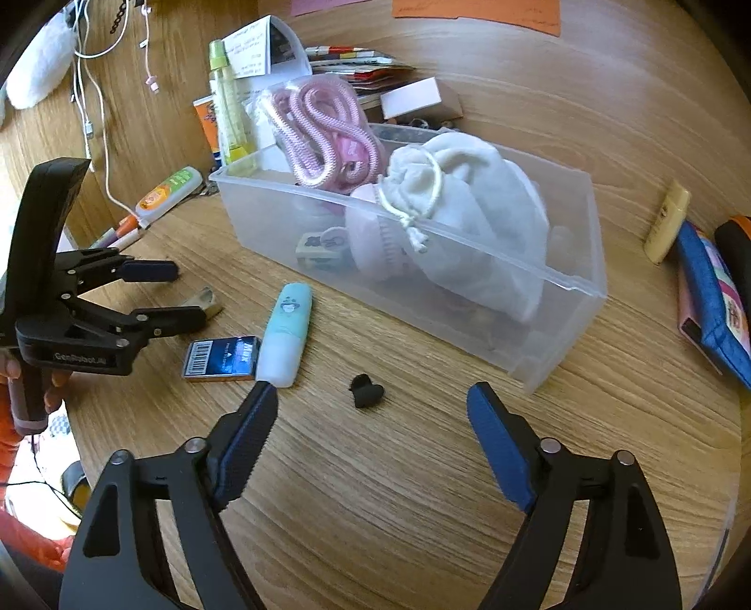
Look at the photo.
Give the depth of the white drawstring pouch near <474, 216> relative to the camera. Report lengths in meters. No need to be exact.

0.11 meters.

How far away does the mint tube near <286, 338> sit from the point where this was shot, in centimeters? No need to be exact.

15 centimeters.

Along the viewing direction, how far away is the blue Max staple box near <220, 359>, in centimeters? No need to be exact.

15 centimeters.

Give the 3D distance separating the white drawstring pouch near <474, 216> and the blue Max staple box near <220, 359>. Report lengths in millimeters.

154 millimeters.

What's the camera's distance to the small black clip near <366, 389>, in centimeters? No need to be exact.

14 centimeters.

